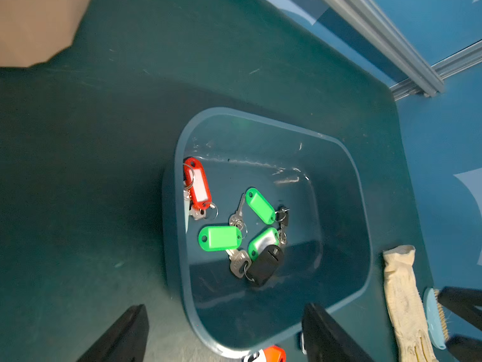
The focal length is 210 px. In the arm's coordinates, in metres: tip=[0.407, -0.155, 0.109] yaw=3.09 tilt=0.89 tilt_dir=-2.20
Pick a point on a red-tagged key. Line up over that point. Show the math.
Red-tagged key: at (200, 190)
Spot straight below the gripper: (163, 273)
Offset right in the picture: about 0.029 m
Offset up in the picture: about 0.064 m
Picture right, in the arm's axes = (cos(yaw), sin(yaw)) = (cos(3.09), sin(3.09)) = (-0.999, 0.052)
Picture up, in the arm's axes = (-sin(yaw), cos(yaw)) = (-0.052, -0.999)
Move = offset right * picture right + offset up * picture up = 0.029 * (-0.999, 0.052) + 0.064 * (-0.052, -0.999) = (-0.032, -0.062) m
New position = tip + move = (0.407, -0.155) + (-0.032, -0.062) = (0.375, -0.217) m
Distance to move = sqrt((-0.032)^2 + (-0.062)^2) = 0.070 m
Lined up already (within 0.02 m)? 0.070 >= 0.02, so no
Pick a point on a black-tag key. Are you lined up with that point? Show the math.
Black-tag key: at (263, 267)
Spot straight below the gripper: (163, 273)
Offset right in the picture: about 0.103 m
Offset up in the picture: about -0.004 m
Picture right, in the arm's axes = (cos(yaw), sin(yaw)) = (cos(3.09), sin(3.09)) = (-0.999, 0.052)
Picture up, in the arm's axes = (-sin(yaw), cos(yaw)) = (-0.052, -0.999)
Move = offset right * picture right + offset up * picture up = 0.103 * (-0.999, 0.052) + (-0.004) * (-0.052, -0.999) = (-0.103, 0.009) m
New position = tip + move = (0.407, -0.155) + (-0.103, 0.009) = (0.304, -0.146) m
Distance to move = sqrt((-0.103)^2 + 0.009^2) = 0.103 m
Lined up (within 0.02 m)? 0.103 >= 0.02, so no
